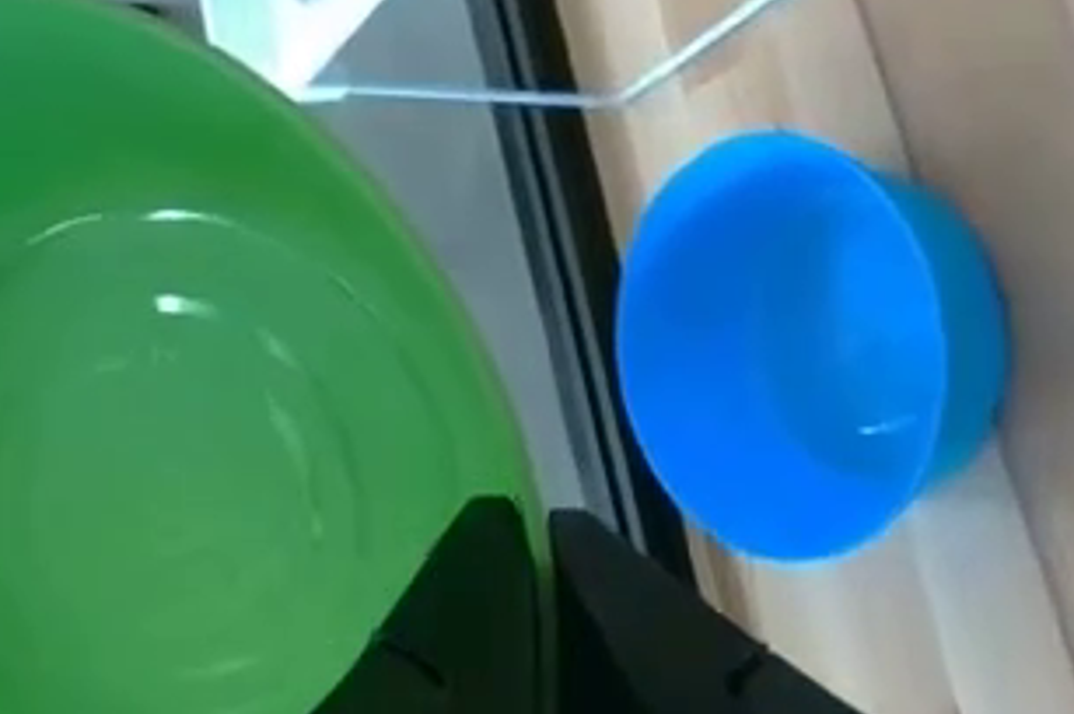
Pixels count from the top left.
1. For my lab report, what is the width of the sky-blue round plastic mini bowl at (813, 351)?
Options: 0.072 m | 0.116 m
0.116 m
2. Checking: how far is the sky-blue round plastic mini bowl at (813, 351) from my camera right now?
Options: 0.104 m | 0.354 m | 0.056 m | 0.192 m
0.354 m
